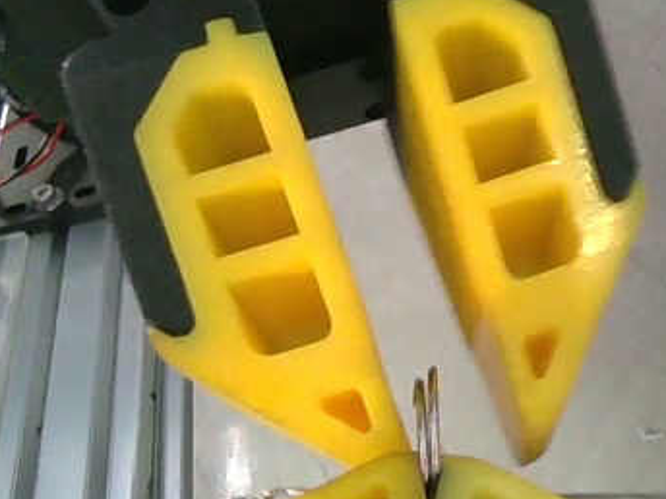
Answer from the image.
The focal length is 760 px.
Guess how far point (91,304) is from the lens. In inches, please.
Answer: 13.7
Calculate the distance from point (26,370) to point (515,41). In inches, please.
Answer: 11.5
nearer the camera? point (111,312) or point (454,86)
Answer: point (454,86)
